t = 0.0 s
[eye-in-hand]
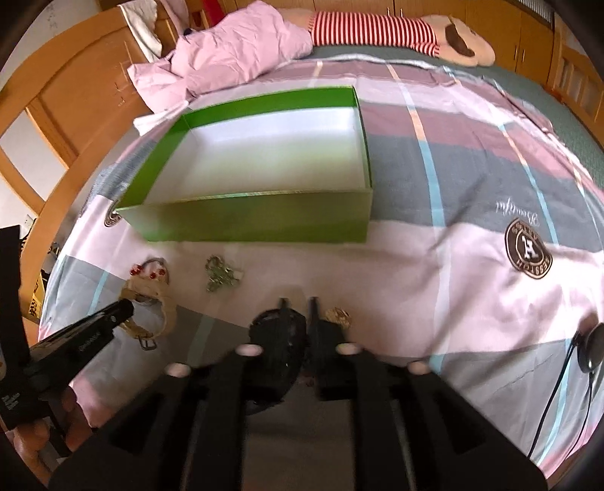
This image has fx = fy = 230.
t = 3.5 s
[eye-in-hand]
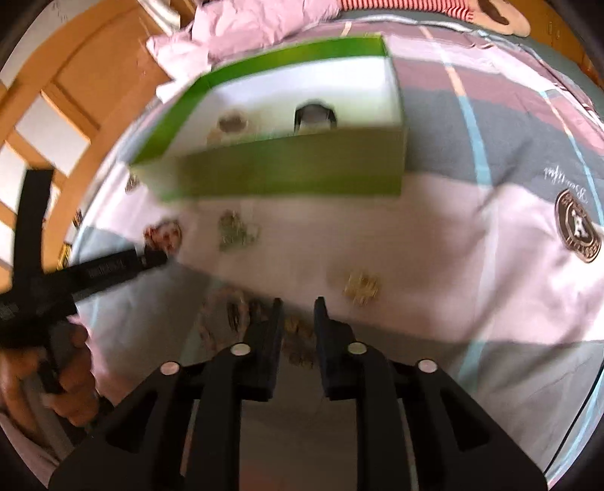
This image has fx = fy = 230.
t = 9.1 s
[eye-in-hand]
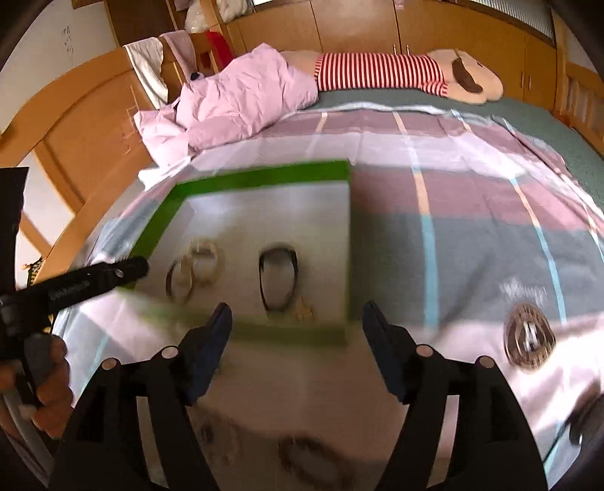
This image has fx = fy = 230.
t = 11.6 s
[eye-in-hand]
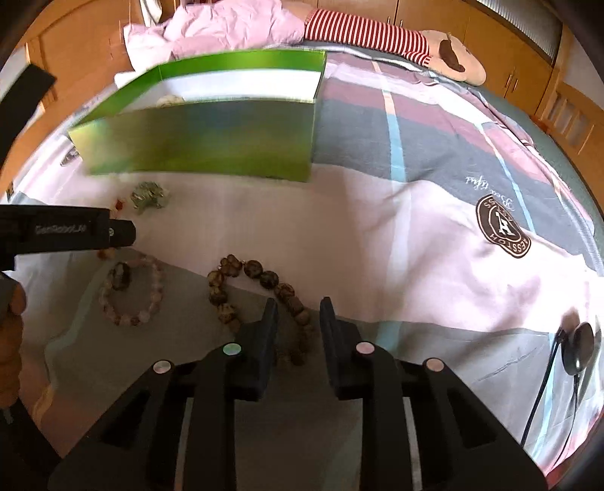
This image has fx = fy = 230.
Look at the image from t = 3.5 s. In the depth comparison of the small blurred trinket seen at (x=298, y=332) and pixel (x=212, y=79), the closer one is the small blurred trinket seen at (x=298, y=332).
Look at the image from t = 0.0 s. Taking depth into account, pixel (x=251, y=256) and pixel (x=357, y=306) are 0.11 meters apart.
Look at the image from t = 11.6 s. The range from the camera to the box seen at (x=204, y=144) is 0.16 meters.
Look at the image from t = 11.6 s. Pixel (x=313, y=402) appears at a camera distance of 0.10 meters.
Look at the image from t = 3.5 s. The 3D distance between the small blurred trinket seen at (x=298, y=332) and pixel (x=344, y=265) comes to 0.06 meters.
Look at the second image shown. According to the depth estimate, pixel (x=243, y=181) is 0.19 meters from the camera.
